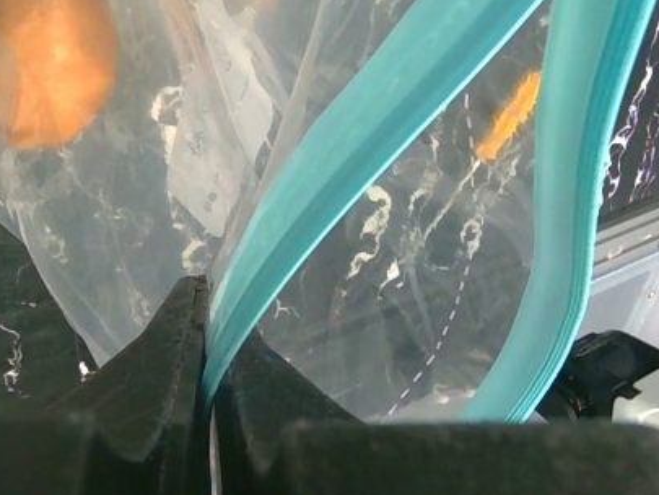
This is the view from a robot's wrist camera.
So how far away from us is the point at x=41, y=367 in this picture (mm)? 400 millimeters.
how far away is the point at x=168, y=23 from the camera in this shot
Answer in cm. 32 centimeters.
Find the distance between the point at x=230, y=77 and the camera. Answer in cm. 36 centimeters.
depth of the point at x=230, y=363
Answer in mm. 98 millimeters.
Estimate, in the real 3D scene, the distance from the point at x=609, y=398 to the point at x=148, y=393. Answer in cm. 51 centimeters.
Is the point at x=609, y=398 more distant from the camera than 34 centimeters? Yes.
